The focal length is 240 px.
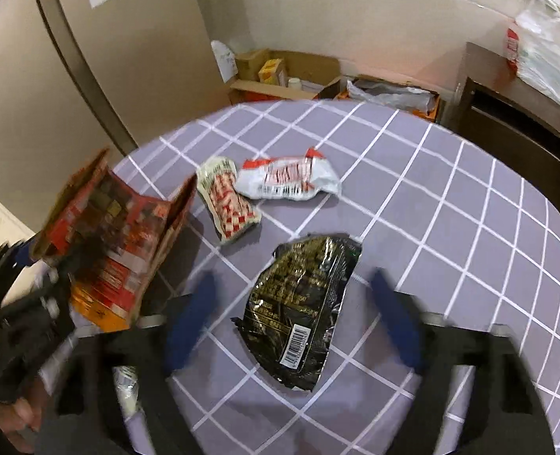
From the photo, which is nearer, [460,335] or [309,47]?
[460,335]

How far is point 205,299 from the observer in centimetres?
9.7

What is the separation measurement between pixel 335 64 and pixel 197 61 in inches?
23.24

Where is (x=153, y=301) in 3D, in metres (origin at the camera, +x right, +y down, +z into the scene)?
(-0.082, 0.049, 0.138)

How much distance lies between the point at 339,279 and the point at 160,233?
0.12m

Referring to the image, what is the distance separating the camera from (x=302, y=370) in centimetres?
9.8

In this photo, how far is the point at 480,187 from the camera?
132 mm

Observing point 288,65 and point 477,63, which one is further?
point 288,65

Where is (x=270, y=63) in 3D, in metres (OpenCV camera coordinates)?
(-0.055, -0.758, 0.944)

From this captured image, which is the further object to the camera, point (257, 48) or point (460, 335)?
point (257, 48)

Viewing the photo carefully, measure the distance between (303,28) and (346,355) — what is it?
1.17m

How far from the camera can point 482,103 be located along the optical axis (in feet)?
1.07

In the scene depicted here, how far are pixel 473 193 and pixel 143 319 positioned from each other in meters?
0.20

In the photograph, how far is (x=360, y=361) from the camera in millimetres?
103

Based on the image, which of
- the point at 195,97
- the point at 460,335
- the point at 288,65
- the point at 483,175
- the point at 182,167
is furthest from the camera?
the point at 288,65

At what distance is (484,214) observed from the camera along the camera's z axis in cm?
12.3

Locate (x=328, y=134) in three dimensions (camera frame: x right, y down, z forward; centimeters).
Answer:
(3.8, -7.4, 18.1)

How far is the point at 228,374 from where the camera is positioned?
0.363ft

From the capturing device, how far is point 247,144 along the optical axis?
19.1cm

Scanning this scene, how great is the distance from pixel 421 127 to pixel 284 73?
1064mm

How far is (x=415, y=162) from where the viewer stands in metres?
0.15

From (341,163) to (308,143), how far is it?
0.03m

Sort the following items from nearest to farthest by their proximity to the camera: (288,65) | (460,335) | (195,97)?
1. (460,335)
2. (195,97)
3. (288,65)
